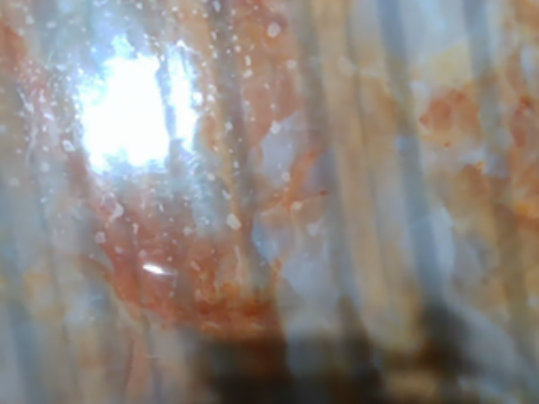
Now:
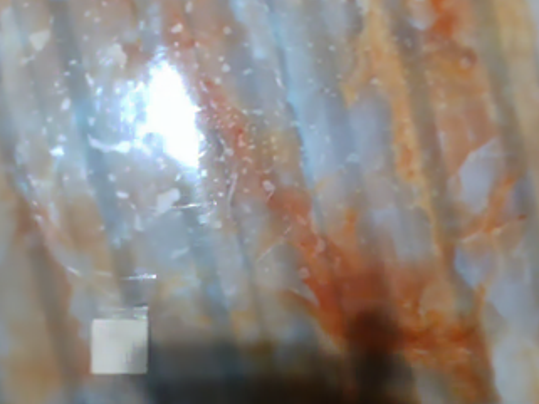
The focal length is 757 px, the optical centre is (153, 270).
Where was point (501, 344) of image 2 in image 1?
[295, 321]
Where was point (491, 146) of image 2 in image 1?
[295, 118]
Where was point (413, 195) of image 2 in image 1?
[215, 165]
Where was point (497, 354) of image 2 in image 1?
[293, 331]
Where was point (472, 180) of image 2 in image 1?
[274, 152]
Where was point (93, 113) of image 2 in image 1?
out of view
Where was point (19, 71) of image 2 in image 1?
out of view
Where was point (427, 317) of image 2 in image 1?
[221, 290]
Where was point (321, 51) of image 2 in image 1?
[127, 9]
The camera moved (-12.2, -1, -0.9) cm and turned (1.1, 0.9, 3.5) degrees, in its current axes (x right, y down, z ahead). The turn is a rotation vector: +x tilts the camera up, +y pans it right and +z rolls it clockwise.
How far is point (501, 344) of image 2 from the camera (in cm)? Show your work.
Same point in image 1: (295, 321)
Lens distortion: small
With the camera's turn undone = (295, 321) rotated by (-1.1, -0.9, -3.5) degrees = (286, 327)
Parallax in x = 286 − 501 = -215 px
Pixels from centre = 286 − 153 = 133 px
Depth = (focal length × move right − pixels from centre × move ahead) / parallax = (757 × (-12.2) − 133 × (-0.9)) / (-215) = (-9235.4 − (-119.7)) / (-215) = -9115.7 / (-215) = 42.4 cm
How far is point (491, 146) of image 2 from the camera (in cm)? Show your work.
Same point in image 1: (295, 118)
Lens distortion: small
With the camera's turn undone = (295, 118) rotated by (-1.1, -0.9, -3.5) degrees = (273, 125)
Parallax in x = 273 − 491 = -218 px
Pixels from centre = 273 − 153 = 120 px
Depth = (focal length × move right − pixels from centre × move ahead) / parallax = (757 × (-12.2) − 120 × (-0.9)) / (-218) = (-9235.4 − (-108)) / (-218) = -9127.4 / (-218) = 41.9 cm
